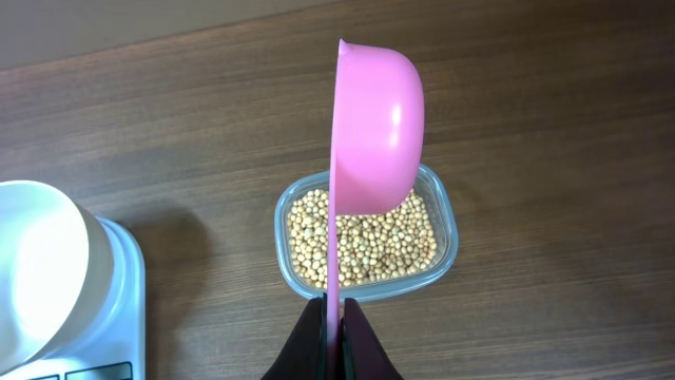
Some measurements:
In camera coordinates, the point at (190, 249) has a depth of thirty-nine centimetres.
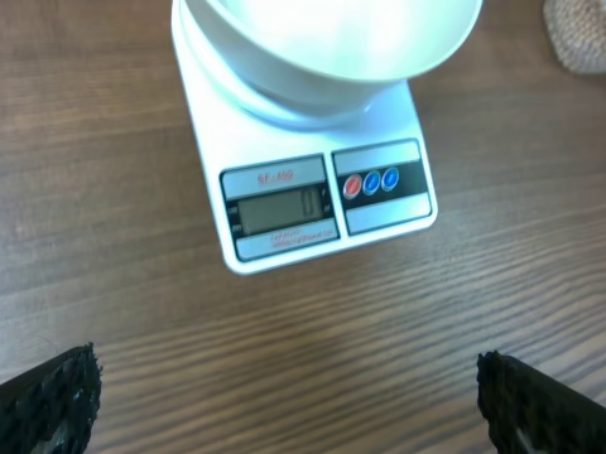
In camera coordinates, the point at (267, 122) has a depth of twenty-five centimetres.
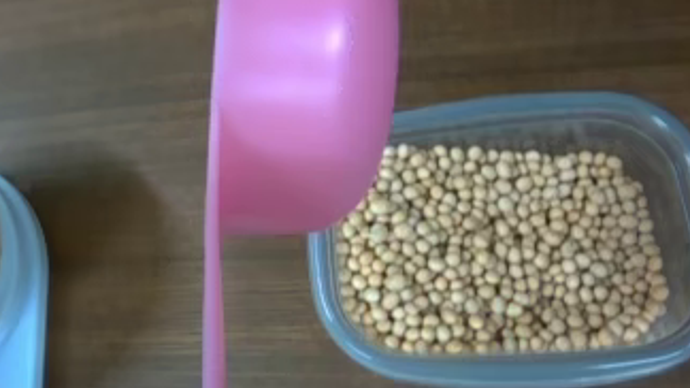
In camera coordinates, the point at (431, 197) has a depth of thirty-two centimetres.
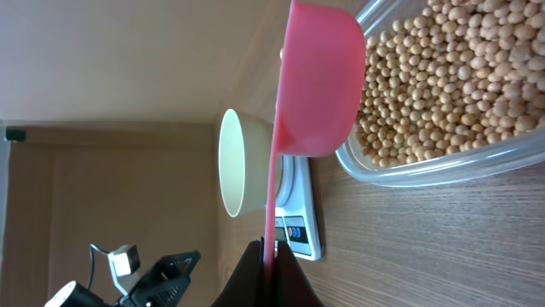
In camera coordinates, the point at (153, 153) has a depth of one hundred thirteen centimetres.
